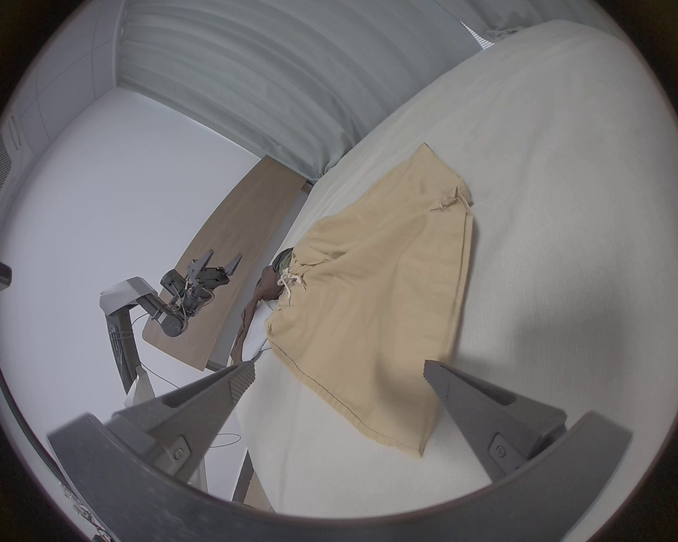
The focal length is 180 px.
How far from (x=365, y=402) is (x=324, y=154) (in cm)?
141.7

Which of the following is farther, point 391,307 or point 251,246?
point 251,246

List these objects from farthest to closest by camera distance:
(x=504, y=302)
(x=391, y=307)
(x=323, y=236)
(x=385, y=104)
1. (x=385, y=104)
2. (x=323, y=236)
3. (x=391, y=307)
4. (x=504, y=302)

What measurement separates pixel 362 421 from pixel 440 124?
531 millimetres

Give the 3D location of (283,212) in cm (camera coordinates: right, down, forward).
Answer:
(-38.9, -41.9, 123.5)

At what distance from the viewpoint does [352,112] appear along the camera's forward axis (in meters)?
0.88

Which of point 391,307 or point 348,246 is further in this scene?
point 348,246

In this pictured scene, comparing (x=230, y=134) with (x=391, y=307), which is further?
(x=230, y=134)

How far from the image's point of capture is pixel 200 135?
1.03 m

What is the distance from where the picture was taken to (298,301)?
1.394ft

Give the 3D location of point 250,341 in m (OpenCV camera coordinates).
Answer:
(-0.257, 0.205, 0.485)

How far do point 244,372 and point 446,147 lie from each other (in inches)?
15.42

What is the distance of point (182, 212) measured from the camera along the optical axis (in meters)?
0.91

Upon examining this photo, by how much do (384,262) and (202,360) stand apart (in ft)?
3.51

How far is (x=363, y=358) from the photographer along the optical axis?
0.19 meters

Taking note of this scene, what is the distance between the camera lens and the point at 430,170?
9.71 inches

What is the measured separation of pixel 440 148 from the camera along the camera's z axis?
0.858ft

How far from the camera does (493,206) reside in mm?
138

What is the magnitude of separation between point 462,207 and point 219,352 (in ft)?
3.86

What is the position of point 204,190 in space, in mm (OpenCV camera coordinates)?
(-907, -551, 1012)

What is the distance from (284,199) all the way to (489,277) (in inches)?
53.49

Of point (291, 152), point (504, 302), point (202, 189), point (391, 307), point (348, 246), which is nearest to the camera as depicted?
point (504, 302)

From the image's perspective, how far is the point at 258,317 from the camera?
0.51 m
